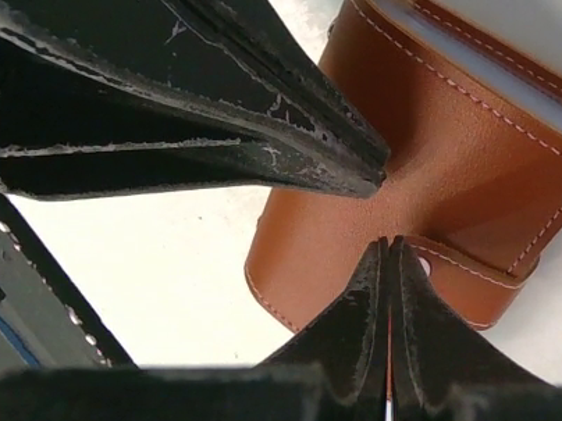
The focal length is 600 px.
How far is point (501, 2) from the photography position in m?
0.137

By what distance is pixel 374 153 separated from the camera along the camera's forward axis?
0.138m

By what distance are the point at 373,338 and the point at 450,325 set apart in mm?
12

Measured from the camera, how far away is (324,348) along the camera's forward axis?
8.4 cm

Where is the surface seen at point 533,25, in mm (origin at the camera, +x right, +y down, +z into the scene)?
(61, -45, 135)

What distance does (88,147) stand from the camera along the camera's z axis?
119 mm

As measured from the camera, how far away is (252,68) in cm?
10.7

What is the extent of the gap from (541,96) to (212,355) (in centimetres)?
18.8

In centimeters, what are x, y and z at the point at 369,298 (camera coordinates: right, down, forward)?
(1.6, 1.5, 10.5)

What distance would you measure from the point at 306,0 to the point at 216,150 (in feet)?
0.192

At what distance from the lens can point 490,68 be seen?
138mm

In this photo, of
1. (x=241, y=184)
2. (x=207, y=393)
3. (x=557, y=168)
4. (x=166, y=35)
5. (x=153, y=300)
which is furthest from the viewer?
(x=153, y=300)

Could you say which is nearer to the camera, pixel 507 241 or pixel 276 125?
pixel 276 125

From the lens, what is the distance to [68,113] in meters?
0.118

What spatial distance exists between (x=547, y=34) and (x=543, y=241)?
0.165 ft

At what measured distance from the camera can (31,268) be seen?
312 mm

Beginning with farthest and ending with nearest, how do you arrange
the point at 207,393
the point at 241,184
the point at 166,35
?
the point at 241,184 > the point at 166,35 > the point at 207,393

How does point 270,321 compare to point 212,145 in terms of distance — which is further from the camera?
point 270,321

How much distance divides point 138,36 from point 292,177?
0.058 meters

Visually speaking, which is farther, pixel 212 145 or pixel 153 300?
pixel 153 300

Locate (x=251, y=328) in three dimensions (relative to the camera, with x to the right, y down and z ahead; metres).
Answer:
(-0.011, 0.047, 0.250)

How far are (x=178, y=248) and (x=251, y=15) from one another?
15.4 cm

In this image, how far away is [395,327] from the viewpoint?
9.1 cm
